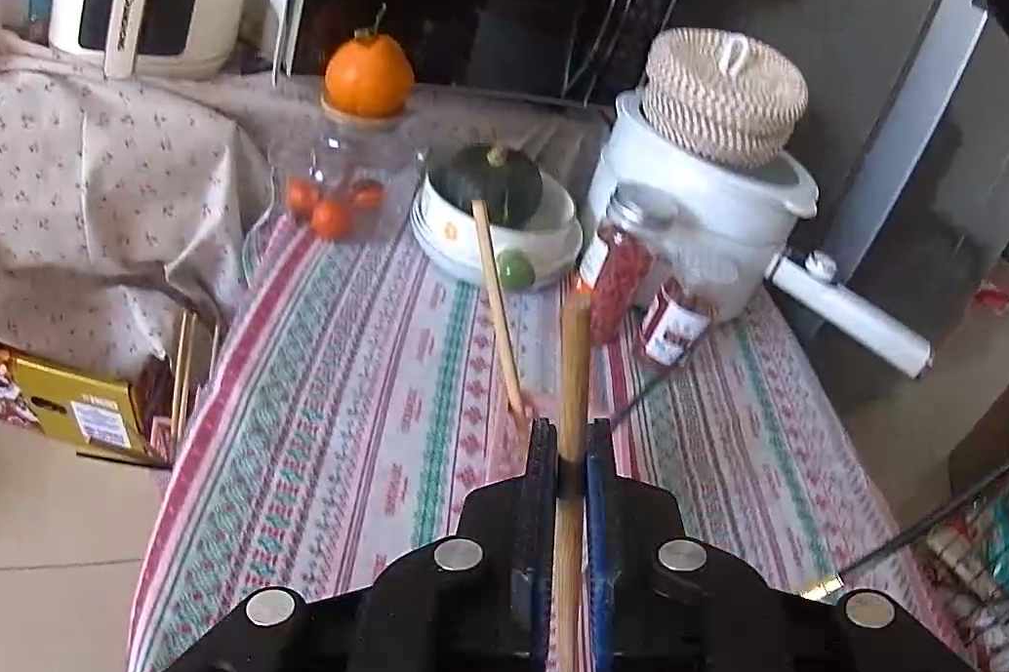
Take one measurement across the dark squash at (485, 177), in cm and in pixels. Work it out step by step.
Real size ≈ 9.9 cm
Edges: (446, 160), (540, 202)
Size in pixels = sqrt((540 - 446)^2 + (202 - 160)^2) = 103 px
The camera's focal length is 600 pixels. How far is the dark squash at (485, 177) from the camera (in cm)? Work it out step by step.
Depth = focal length * real size / size in pixels = 600 * 9.9 / 103 = 57.7 cm
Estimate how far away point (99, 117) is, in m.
0.442
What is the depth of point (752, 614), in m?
0.062
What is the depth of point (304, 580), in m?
0.290
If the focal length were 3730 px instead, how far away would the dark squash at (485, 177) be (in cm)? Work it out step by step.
Depth = focal length * real size / size in pixels = 3730 * 9.9 / 103 = 358.5 cm
